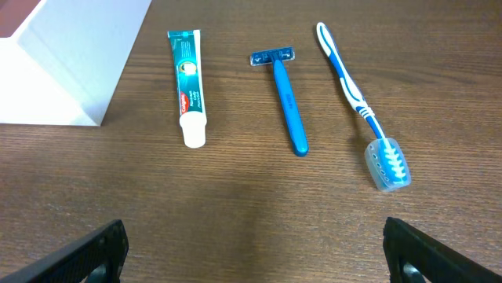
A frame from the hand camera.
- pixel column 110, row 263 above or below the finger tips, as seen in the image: below
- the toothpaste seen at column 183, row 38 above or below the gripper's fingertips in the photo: above
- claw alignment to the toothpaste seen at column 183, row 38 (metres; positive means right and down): [-0.069, -0.058]
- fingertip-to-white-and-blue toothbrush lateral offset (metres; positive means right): 0.095
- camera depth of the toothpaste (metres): 0.263
